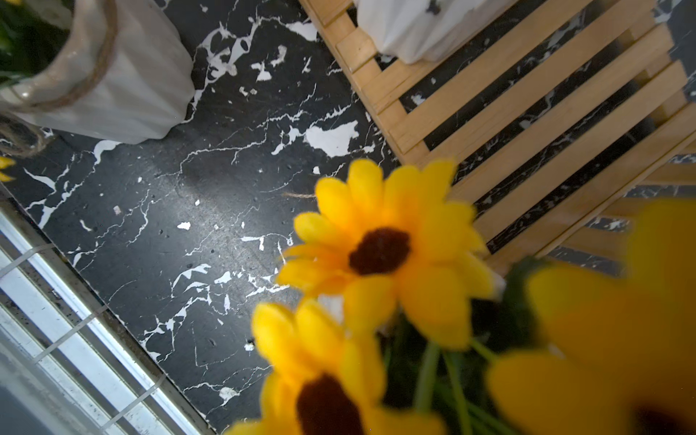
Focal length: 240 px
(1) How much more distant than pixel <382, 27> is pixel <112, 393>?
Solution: 62mm
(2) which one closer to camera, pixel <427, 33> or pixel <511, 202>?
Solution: pixel <427, 33>
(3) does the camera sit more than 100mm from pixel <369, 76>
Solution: yes
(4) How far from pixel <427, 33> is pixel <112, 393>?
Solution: 336mm
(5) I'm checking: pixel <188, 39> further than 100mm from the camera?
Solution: yes
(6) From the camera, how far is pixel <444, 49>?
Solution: 150mm
